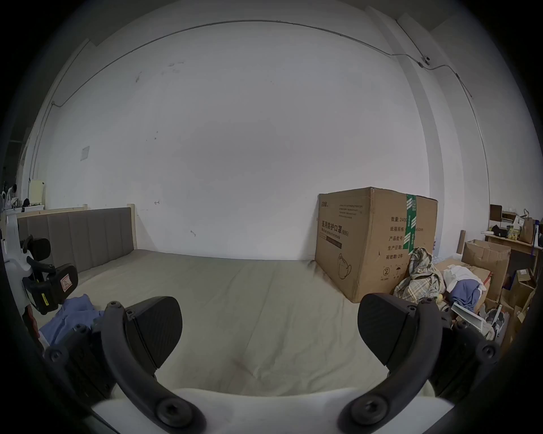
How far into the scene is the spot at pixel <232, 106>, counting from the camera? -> 103.5 cm
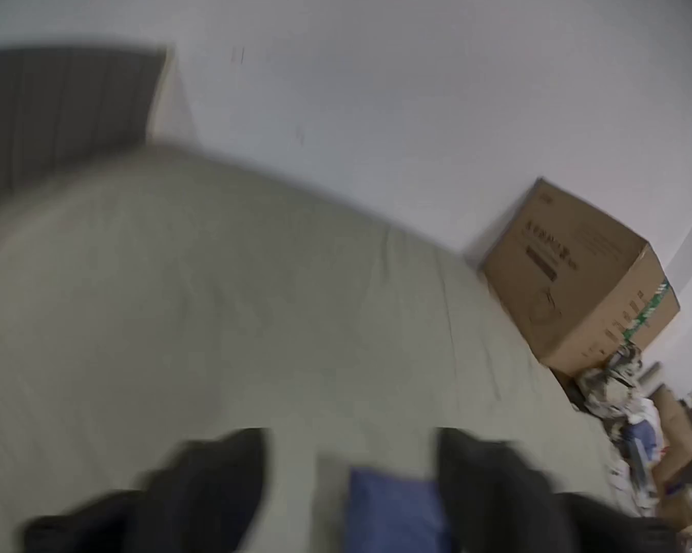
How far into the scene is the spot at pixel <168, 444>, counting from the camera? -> 20.4 cm
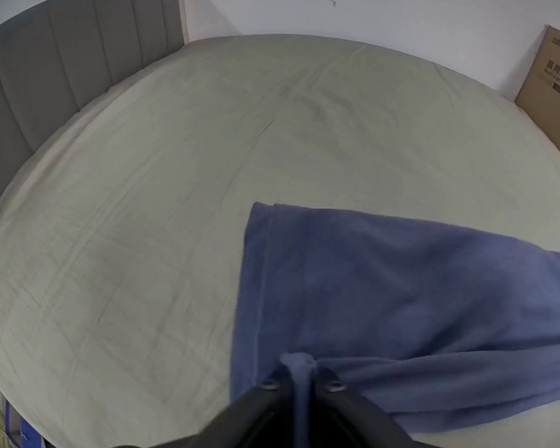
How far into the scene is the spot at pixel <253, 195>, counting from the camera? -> 20.1 cm
